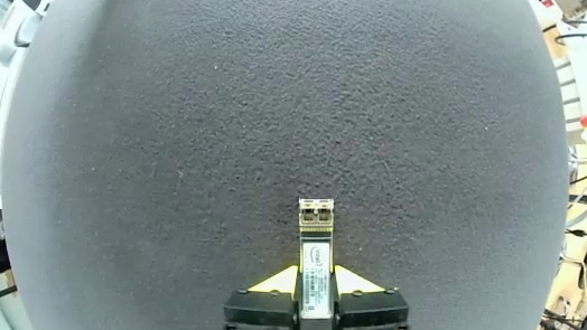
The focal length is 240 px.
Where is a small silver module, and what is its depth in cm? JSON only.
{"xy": [316, 210], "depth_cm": 10.1}
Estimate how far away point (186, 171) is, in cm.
9.9
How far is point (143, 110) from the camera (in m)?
0.098
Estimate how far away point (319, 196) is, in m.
0.101
